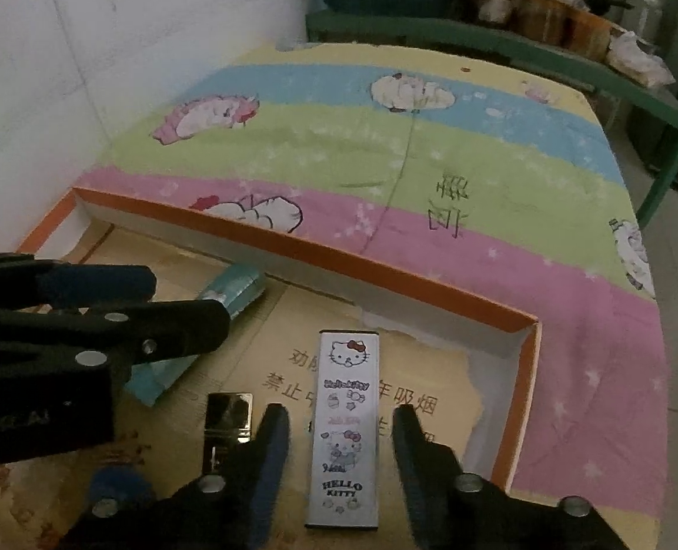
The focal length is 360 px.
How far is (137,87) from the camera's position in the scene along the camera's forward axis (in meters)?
0.337

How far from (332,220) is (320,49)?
38.6 centimetres

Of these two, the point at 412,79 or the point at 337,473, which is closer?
the point at 337,473

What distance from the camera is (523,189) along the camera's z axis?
0.739 ft

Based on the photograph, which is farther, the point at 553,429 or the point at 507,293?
the point at 507,293

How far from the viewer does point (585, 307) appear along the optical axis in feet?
0.537

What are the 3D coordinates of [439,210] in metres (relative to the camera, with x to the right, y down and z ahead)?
(0.060, -0.040, 0.211)

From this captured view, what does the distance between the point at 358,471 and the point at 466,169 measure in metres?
0.209

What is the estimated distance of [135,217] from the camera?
7.97 inches

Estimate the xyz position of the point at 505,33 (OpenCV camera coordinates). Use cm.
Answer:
(30.9, -47.5, 52.7)

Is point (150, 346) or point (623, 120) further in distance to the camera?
point (623, 120)

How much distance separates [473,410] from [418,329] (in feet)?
0.140

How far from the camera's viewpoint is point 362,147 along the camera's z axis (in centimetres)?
25.8

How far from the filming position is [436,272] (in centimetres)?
18.0

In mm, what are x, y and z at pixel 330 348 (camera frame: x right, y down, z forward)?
(-4, 29, 142)

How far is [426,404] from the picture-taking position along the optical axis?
13.5 centimetres

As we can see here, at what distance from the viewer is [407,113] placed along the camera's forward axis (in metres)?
0.296

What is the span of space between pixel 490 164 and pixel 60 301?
27.4 centimetres

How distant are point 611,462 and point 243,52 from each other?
25.16 inches

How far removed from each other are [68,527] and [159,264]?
5.98 inches

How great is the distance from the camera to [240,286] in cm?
16.4

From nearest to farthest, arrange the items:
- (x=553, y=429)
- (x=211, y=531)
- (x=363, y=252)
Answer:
(x=211, y=531), (x=553, y=429), (x=363, y=252)

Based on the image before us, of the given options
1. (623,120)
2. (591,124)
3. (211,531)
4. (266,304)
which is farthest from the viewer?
(623,120)
